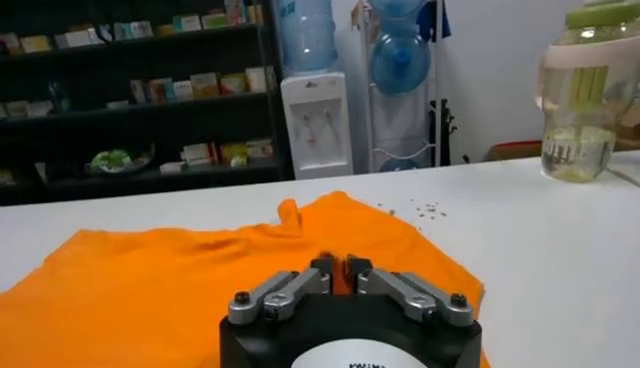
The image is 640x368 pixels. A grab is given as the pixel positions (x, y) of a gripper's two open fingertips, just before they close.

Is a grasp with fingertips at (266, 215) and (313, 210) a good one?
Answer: Yes

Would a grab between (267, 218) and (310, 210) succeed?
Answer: Yes

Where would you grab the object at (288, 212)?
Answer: [[264, 218], [314, 213]]

